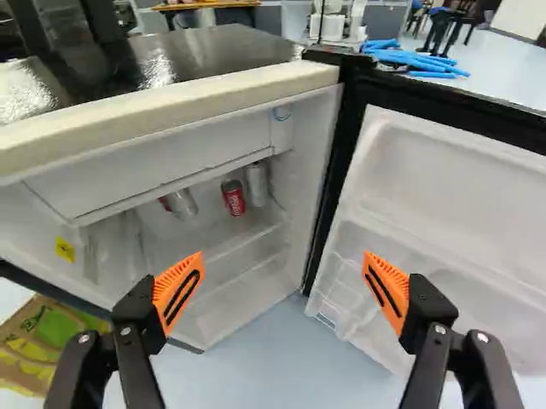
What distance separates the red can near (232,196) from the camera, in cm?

Approximately 54.6 cm.

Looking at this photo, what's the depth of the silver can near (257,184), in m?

The camera is 0.557 m from the silver can near (257,184).

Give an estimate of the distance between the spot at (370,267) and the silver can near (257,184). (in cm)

approx 43.3 cm

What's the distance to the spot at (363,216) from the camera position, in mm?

It's roughly 359 mm from the lens.

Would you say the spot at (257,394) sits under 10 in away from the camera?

no

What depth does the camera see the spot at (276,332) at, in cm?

I'd say 75.6 cm.

